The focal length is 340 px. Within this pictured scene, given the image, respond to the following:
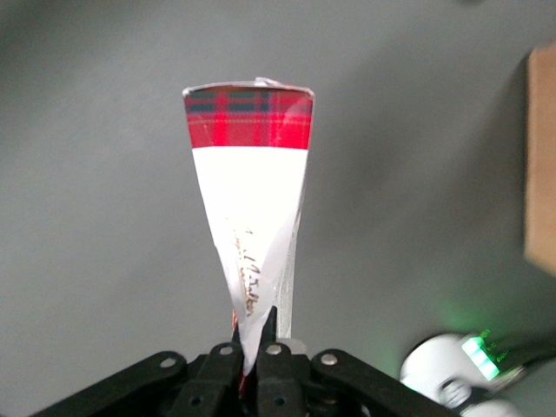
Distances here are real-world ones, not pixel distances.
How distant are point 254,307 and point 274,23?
0.448 meters

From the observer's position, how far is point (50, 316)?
576 mm

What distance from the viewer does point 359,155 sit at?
21.12 inches

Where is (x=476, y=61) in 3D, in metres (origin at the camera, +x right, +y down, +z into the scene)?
(0.295, -0.229, 0.504)

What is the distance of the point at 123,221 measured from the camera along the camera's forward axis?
1.748ft

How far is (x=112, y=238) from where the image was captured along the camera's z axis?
21.27 inches

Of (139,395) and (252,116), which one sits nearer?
(139,395)

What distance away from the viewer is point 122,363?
0.623 meters

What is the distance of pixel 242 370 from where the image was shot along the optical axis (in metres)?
0.112

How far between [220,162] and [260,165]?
0.048 feet

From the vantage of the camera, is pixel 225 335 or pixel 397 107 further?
pixel 225 335

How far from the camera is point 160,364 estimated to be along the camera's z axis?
107 mm

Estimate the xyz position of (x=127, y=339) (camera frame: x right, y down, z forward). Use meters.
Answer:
(-0.277, 0.229, 0.607)

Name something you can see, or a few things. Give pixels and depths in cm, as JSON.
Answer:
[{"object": "red cookie box", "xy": [251, 218], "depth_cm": 12.3}]

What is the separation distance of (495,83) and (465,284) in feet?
1.162

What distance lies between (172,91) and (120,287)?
33.6cm

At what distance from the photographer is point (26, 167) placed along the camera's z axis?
0.490 m

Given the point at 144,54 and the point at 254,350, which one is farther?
the point at 144,54
